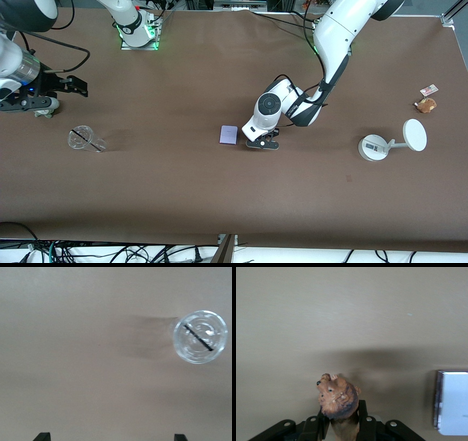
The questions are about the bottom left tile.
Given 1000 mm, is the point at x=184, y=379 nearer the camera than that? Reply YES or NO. YES
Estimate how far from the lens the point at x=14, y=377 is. 556 mm
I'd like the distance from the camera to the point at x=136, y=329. 517 mm
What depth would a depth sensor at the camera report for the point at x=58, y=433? 587 mm
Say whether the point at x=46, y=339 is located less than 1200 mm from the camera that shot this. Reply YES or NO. YES
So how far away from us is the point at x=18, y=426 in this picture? 587 mm
